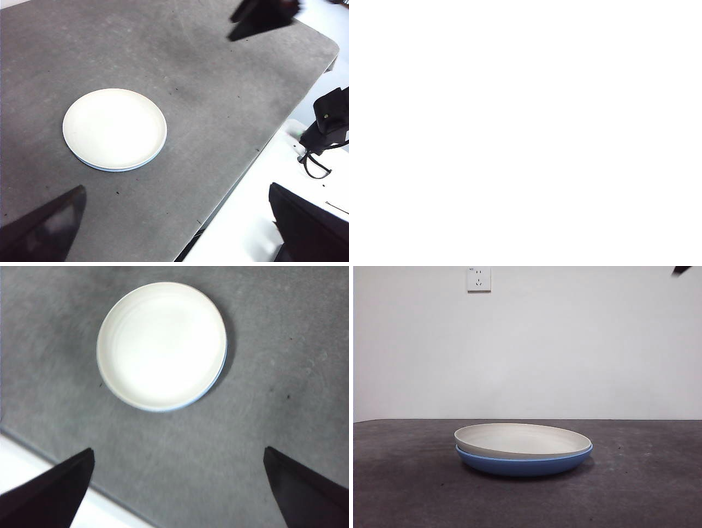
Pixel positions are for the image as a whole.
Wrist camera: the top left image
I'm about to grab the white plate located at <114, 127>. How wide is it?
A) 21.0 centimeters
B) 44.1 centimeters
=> A
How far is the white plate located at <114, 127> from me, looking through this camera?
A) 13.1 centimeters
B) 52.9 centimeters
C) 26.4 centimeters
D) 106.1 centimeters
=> B
